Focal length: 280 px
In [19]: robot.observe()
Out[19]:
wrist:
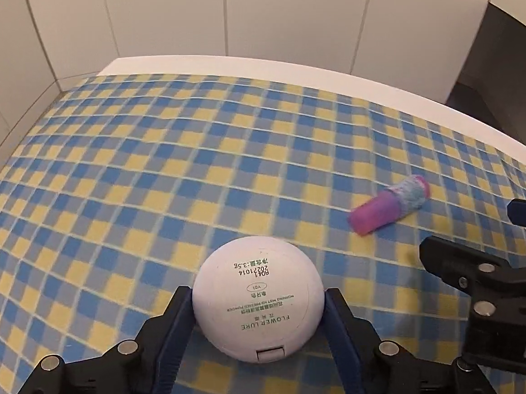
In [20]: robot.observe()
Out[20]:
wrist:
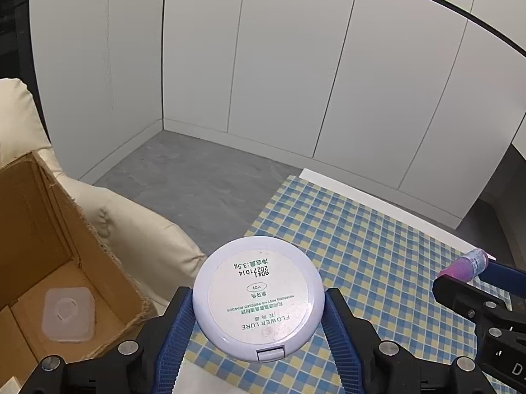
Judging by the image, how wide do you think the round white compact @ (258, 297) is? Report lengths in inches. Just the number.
2.2

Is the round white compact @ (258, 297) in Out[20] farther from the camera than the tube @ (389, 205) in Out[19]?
No

